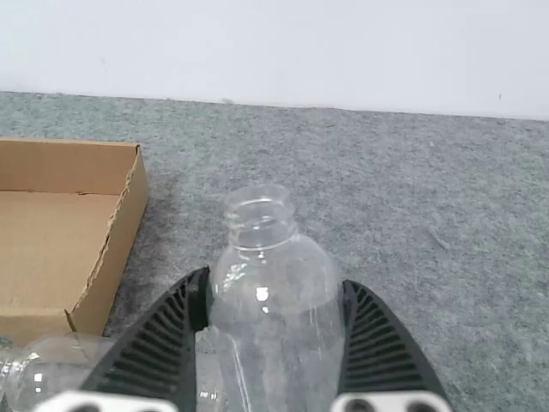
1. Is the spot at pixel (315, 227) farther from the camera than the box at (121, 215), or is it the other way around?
The spot at pixel (315, 227)
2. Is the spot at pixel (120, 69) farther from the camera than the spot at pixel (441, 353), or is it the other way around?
The spot at pixel (120, 69)
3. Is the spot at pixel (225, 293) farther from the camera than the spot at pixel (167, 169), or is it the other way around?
The spot at pixel (167, 169)
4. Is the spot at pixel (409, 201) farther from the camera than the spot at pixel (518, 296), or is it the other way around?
The spot at pixel (409, 201)
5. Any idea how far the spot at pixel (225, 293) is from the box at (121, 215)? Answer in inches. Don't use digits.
Seven inches
